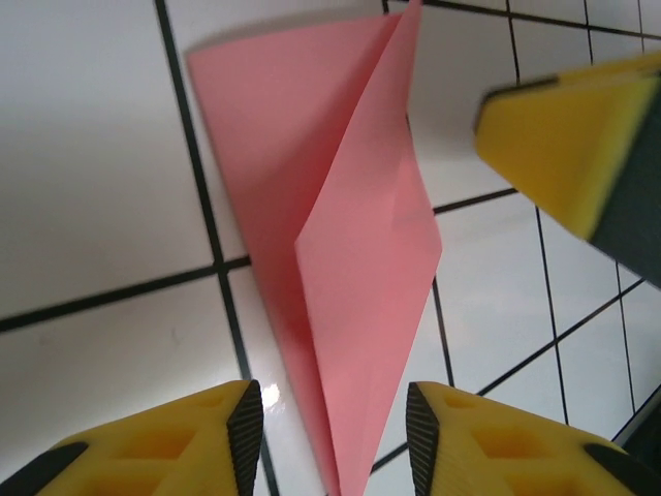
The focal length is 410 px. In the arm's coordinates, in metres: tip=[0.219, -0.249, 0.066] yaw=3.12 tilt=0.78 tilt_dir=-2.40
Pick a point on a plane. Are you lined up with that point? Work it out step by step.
Plane: pixel (342, 258)
Going straight down, the gripper lands at: (236, 355)
Offset right in the picture ≈ 0.042 m
Offset up in the picture ≈ 0.034 m
Picture right, in the arm's axes = (cos(yaw), sin(yaw)) = (cos(3.12), sin(3.12)) = (-1.000, 0.022)
Picture up, in the arm's axes = (-sin(yaw), cos(yaw)) = (-0.022, -1.000)
Move = offset right × picture right + offset up × picture up = 0.042 × (-1.000, 0.022) + 0.034 × (-0.022, -1.000) = (-0.043, -0.033) m
Goal = tip + move = (0.219, -0.249) + (-0.043, -0.033) = (0.176, -0.282) m
Length of the move = √((-0.043)² + (-0.033)²) = 0.054 m
Lined up (within 0.02 m)? 0.054 ≥ 0.02, so no
